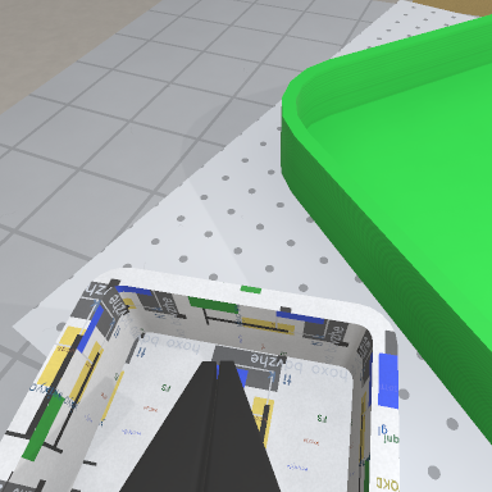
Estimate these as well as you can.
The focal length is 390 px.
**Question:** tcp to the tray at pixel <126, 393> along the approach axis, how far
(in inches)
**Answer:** 0.7 inches

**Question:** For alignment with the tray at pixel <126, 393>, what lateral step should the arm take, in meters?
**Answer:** left by 0.035 meters

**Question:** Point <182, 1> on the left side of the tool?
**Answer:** yes

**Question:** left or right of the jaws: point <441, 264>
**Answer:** right

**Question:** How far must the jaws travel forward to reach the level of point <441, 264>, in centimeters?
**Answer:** 5.9 centimeters

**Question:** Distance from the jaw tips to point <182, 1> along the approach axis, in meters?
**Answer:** 0.315 meters

